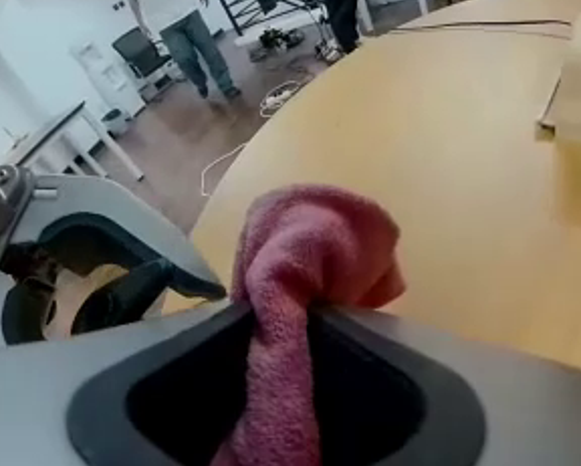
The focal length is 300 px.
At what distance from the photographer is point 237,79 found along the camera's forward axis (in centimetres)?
282.2

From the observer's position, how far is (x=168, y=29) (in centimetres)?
200.2

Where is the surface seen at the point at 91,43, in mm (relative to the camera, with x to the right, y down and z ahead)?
(-2631, -2315, 2996)

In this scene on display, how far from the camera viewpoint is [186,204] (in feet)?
6.020

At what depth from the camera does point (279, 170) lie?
12.77 inches

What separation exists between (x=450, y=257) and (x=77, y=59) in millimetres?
4517

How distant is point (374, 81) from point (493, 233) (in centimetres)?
25.7

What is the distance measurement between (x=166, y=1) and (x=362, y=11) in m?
1.667

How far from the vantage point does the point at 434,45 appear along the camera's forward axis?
1.110 feet

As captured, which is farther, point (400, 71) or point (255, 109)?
point (255, 109)

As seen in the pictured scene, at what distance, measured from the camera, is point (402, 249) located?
208 mm

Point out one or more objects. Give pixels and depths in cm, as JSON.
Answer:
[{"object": "dark red cloth", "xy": [323, 241], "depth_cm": 10.7}]

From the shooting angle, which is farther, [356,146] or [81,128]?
[81,128]

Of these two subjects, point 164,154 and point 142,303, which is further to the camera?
point 164,154

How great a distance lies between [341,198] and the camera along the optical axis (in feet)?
0.366

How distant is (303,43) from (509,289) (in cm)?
318.1

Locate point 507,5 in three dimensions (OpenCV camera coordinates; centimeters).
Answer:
(34.0, -32.4, 31.8)

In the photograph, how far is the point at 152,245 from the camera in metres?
0.142
